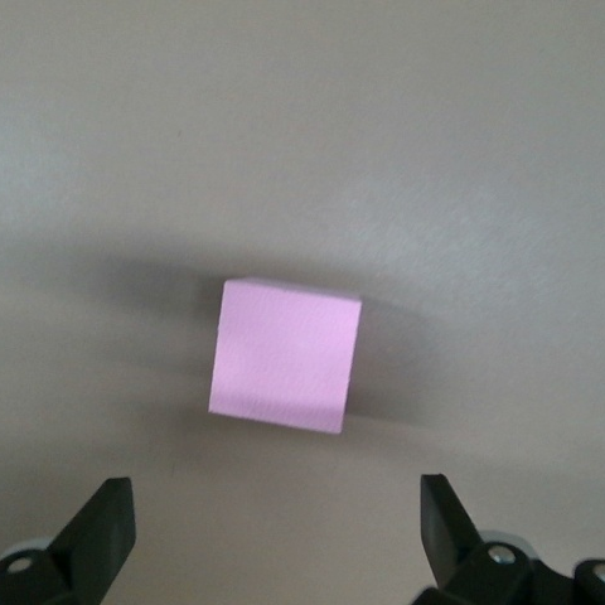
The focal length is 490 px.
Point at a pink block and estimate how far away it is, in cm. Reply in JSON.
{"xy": [286, 334], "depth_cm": 21.3}
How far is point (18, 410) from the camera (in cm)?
28.6
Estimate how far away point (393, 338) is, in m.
0.269
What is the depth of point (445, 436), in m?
0.271
